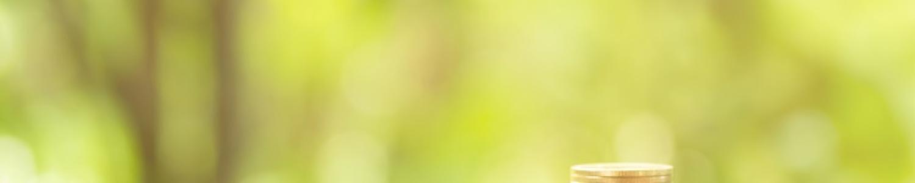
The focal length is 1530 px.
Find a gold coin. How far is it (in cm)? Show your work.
Location: (622, 169)
Edge pixels: (572, 169), (673, 169)
Size in pixels = 673 - 572 = 101 px
True size ≈ 2.5 cm
Distance = focal length × true size / size in pixels = 1530 × 2.5 / 101 = 37.9 cm
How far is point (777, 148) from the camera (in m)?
0.420
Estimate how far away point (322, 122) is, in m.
0.447
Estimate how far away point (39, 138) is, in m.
0.448
